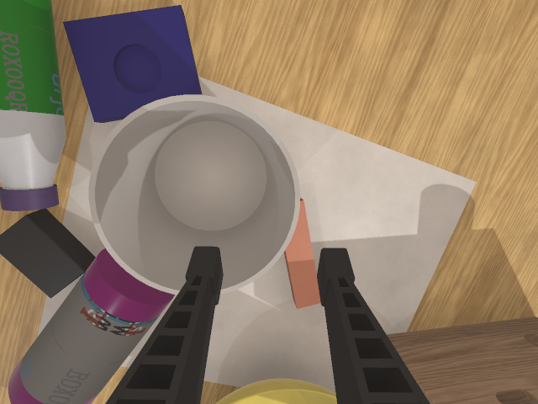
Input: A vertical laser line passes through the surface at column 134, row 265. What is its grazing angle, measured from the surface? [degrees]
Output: 1
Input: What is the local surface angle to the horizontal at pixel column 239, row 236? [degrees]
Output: 87
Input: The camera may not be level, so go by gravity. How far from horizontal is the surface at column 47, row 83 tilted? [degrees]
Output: 74
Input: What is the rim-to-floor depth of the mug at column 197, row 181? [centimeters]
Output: 8.9
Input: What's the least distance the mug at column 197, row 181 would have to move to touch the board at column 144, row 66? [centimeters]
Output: 0.8
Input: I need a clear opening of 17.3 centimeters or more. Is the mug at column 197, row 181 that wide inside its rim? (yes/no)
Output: No.
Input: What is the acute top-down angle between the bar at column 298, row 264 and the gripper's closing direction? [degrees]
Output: 78
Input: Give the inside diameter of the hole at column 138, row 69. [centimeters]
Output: 3.1
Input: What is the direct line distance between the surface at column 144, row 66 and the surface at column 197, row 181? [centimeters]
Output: 8.6
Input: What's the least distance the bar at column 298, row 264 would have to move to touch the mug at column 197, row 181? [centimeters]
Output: 0.8
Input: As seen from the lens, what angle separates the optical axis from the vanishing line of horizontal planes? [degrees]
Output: 76
